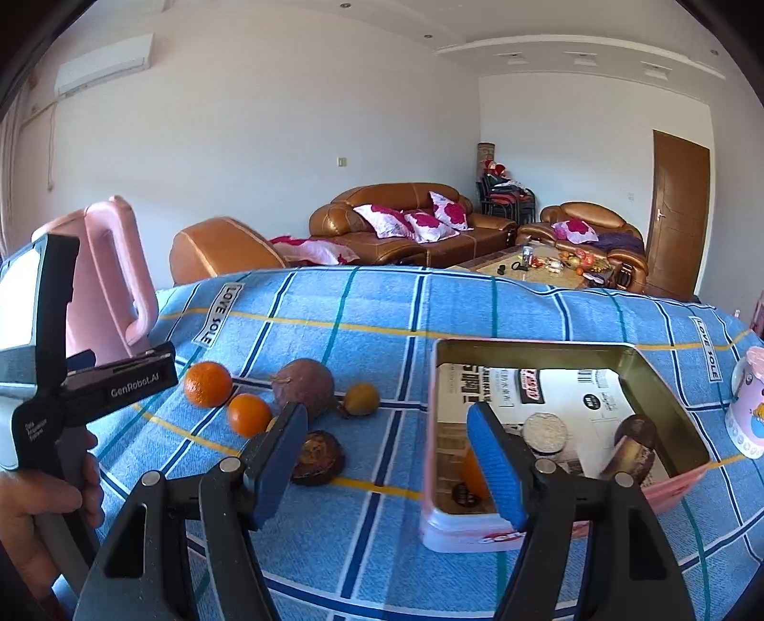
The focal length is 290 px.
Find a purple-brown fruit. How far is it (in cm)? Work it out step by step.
Position in the image: (306, 382)
Edge pixels: (288, 363), (320, 414)
Size in pixels = sqrt((320 - 288)**2 + (414 - 363)**2) = 60 px
Real size ~ 4.3 cm
Depth = focal length * real size / size in pixels = 290 * 4.3 / 60 = 20.8 cm
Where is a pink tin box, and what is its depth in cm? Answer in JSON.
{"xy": [449, 527], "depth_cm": 10.4}
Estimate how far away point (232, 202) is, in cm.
184.9
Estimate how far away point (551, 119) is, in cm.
276.0
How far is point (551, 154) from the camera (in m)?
2.999
